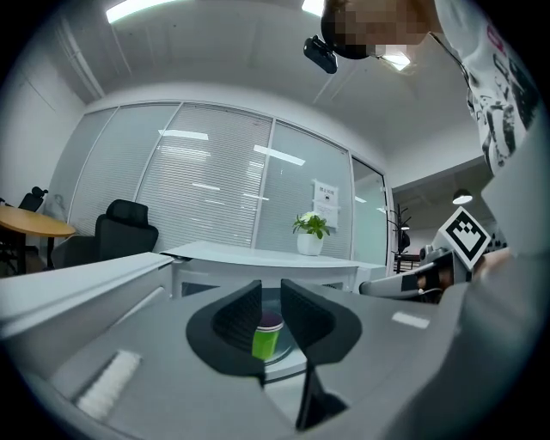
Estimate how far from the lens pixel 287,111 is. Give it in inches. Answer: 53.5 in
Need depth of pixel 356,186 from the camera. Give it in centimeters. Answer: 157.8 cm
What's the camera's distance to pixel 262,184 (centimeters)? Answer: 112.0 cm
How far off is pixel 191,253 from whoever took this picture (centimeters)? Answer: 15.9 cm
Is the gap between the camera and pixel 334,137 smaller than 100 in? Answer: Yes
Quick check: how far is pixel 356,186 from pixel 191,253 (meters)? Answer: 1.965 m
